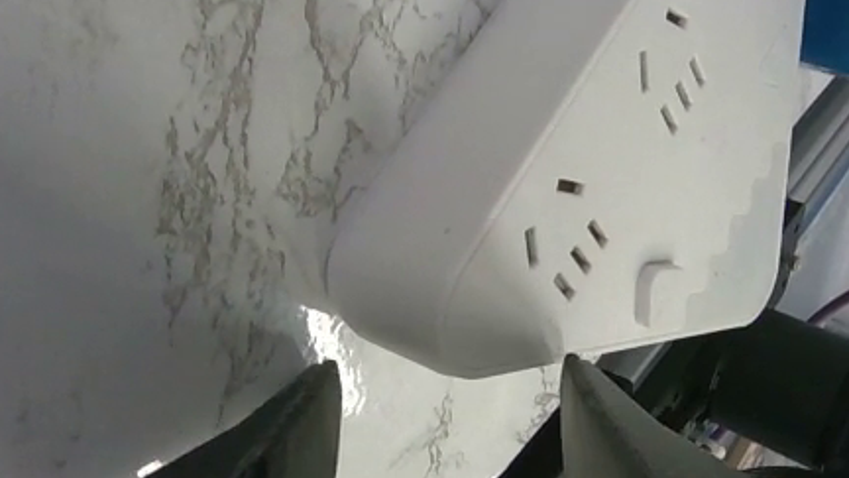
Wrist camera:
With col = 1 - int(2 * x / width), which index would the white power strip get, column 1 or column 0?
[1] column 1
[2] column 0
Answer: 2
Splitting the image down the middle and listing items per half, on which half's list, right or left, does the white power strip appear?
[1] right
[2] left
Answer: 1
